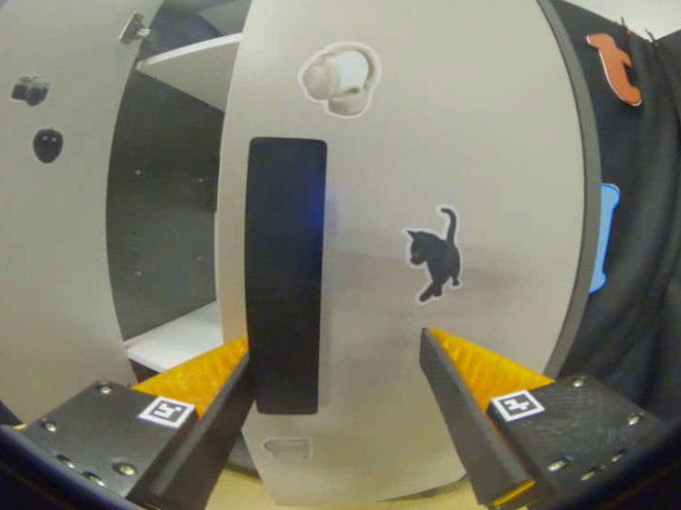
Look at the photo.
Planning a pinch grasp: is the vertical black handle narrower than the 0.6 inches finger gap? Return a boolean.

False

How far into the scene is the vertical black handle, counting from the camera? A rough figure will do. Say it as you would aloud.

Five inches.

